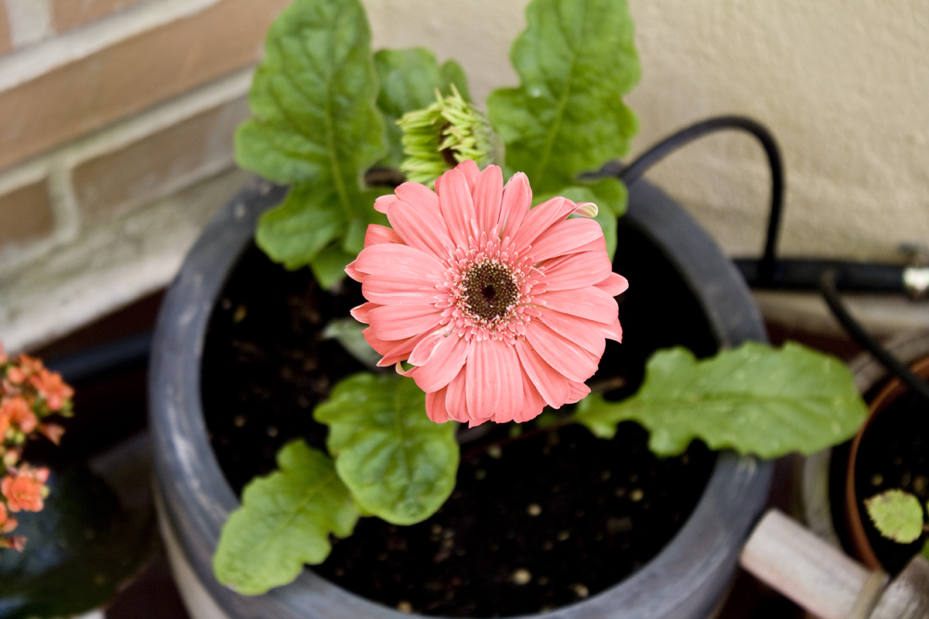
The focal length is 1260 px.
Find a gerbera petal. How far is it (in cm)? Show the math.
Pixel: (399, 263)
Opposite edges: (358, 256), (444, 269)
Apparent size = √((444 − 358)² + (269 − 256)²) = 87 px
True size ≈ 2.8 cm
Depth = focal length × true size ÷ apparent size = 1260 × 2.8 ÷ 87 = 40.6 cm
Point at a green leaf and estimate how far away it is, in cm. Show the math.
Pixel: (738, 403)
Opposite edges: (579, 406), (860, 397)
Apparent size = √((860 − 579)² + (406 − 397)²) = 281 px
True size ≈ 12.1 cm
Depth = focal length × true size ÷ apparent size = 1260 × 12.1 ÷ 281 = 54.3 cm
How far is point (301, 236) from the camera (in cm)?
54.3
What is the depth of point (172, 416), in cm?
52.2
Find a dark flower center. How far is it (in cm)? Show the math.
Pixel: (489, 290)
Opposite edges: (487, 260), (490, 319)
Apparent size = √((490 − 487)² + (319 − 260)²) = 59 px
True size ≈ 2.0 cm
Depth = focal length × true size ÷ apparent size = 1260 × 2.0 ÷ 59 = 42.7 cm
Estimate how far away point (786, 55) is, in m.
0.606
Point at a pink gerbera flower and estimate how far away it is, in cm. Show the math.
Pixel: (488, 294)
Opposite edges: (376, 208), (596, 367)
Apparent size = √((596 − 376)² + (367 − 208)²) = 271 px
True size ≈ 8.9 cm
Depth = focal length × true size ÷ apparent size = 1260 × 8.9 ÷ 271 = 41.4 cm
